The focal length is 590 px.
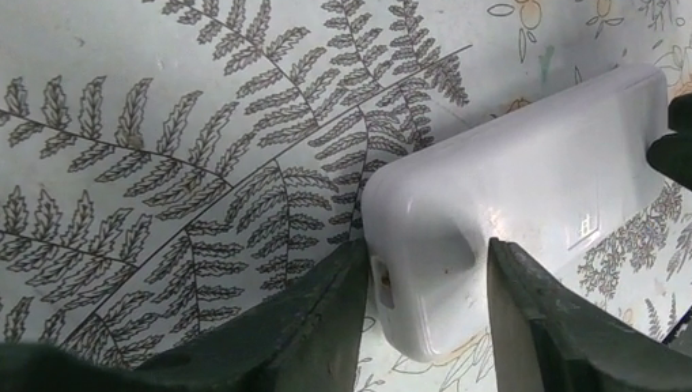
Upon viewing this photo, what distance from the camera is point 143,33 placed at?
0.115m

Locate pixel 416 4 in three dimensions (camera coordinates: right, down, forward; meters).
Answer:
(0.018, -0.049, 0.147)

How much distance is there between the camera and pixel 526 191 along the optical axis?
0.520 ft

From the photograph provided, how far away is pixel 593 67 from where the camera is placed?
19.5cm

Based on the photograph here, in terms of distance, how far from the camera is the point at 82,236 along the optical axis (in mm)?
118

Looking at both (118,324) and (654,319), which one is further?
(654,319)

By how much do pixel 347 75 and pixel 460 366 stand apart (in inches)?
4.13

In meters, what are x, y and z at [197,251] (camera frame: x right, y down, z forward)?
(-0.031, 0.012, 0.131)

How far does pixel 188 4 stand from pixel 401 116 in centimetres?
5.9

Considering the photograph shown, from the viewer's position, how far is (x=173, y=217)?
0.415ft

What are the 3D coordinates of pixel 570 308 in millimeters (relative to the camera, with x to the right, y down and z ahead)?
(37, 19, 93)

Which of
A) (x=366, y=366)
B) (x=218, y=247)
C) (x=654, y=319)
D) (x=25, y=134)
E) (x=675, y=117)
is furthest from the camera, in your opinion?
(x=654, y=319)

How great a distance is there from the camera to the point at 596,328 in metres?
0.084

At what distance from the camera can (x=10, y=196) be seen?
0.361ft

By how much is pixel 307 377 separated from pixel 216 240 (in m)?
0.053

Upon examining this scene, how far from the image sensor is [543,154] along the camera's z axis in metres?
0.159

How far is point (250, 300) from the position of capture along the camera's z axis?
0.462ft

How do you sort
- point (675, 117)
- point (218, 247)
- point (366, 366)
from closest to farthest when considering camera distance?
1. point (218, 247)
2. point (366, 366)
3. point (675, 117)

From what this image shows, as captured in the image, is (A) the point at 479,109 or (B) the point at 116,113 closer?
(B) the point at 116,113

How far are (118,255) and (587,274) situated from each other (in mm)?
173

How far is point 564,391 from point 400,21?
10.6cm

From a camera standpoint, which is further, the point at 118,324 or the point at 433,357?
the point at 433,357

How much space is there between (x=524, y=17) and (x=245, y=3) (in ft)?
0.289
